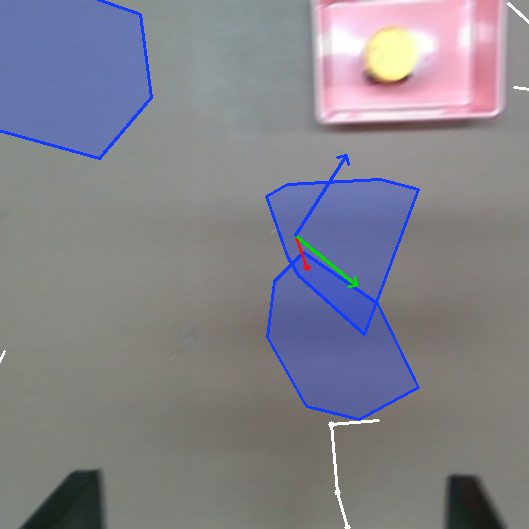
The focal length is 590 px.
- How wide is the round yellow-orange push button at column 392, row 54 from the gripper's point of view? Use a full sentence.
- In reality, the round yellow-orange push button at column 392, row 54 is 3.9 centimetres wide.
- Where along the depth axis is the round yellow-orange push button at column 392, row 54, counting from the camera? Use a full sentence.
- From where the picture was taken, the round yellow-orange push button at column 392, row 54 is about 43.4 centimetres away.
